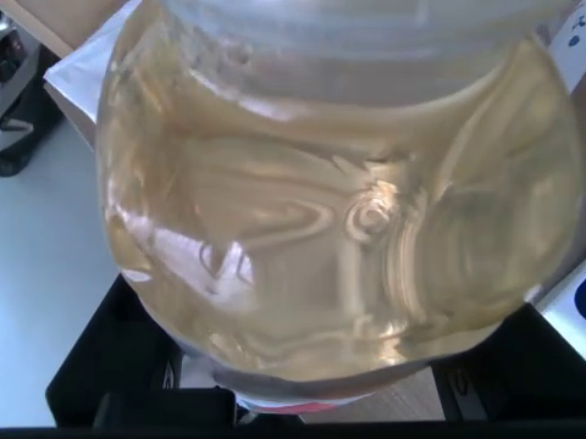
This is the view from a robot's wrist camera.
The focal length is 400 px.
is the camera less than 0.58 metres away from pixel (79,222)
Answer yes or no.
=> no
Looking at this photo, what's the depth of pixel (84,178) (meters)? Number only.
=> 1.33
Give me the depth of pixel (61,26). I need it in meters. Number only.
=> 0.49
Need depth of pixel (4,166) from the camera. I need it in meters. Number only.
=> 1.34
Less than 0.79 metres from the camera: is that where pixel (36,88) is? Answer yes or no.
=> no
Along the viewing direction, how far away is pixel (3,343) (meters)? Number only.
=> 1.20
